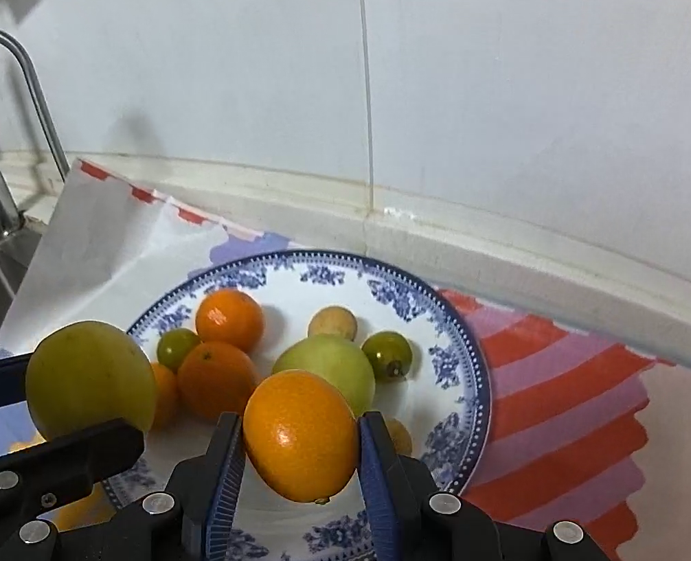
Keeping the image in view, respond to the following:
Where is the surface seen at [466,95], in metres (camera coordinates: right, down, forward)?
(0.067, -0.101, 0.209)

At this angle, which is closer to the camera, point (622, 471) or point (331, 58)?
point (622, 471)

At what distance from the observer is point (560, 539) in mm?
62

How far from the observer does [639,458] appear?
17.4cm

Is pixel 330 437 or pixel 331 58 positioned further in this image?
pixel 331 58

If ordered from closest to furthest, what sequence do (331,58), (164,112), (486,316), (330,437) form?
(330,437), (331,58), (486,316), (164,112)

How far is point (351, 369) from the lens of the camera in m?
0.180

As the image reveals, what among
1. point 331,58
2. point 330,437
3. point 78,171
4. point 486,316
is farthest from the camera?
point 78,171

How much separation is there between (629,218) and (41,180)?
66.0 cm

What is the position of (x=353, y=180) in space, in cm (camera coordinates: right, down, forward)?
(0.6, -6.7, 28.0)

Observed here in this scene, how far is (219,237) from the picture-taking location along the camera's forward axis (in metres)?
0.332

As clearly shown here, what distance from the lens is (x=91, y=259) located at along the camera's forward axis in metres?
0.305

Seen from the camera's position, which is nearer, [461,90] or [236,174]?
[461,90]

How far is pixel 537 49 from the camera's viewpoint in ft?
0.572

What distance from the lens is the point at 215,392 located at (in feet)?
0.628

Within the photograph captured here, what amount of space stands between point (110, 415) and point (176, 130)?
278 millimetres

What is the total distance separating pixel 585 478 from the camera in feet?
0.564

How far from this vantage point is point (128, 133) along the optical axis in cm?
35.6

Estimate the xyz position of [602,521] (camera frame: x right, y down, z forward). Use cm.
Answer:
(12.8, 11.2, 15.3)

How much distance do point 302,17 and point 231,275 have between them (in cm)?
17.8

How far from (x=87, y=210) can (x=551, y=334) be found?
0.348 metres

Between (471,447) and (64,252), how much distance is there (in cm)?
31.7

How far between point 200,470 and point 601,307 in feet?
0.772
